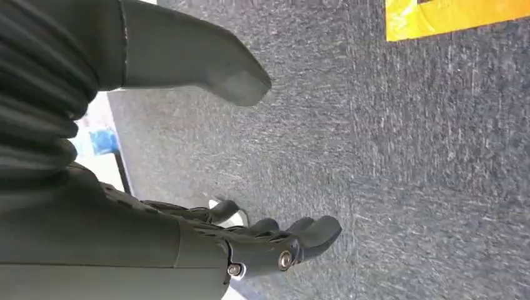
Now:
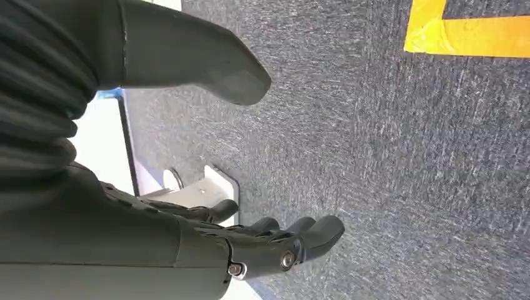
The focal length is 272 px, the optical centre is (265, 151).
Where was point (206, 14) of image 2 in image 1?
hidden
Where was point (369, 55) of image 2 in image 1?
[354, 53]
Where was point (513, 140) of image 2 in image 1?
[518, 103]
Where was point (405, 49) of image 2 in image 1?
[388, 39]
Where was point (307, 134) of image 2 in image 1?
[308, 145]
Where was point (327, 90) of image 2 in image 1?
[319, 97]
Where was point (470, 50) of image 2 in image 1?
[452, 26]
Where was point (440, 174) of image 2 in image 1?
[452, 154]
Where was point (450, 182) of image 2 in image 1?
[465, 160]
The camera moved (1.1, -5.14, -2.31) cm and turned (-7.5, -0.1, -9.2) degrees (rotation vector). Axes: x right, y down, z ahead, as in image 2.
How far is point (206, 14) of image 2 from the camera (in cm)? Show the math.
Same point in image 1: hidden, so can't triangulate
Depth by eye ~ 111.8 cm
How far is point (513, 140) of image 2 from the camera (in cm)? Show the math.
Same point in image 1: (518, 103)
Lens distortion: small
Without the rotation = (518, 103) rotated by (7.5, 0.1, 9.2) degrees = (532, 108)
Shift in y = 108 - 140 = -32 px
Pixels from centre = 108 - 151 = -43 px
Depth = (focal length * move down - pixels from centre * move ahead) / shift = (272 * (-5.14) - (-43) * (-2.31)) / (-32) = (-1398.08 - 99.33) / (-32) = -1497.41 / (-32) = 46.8 cm
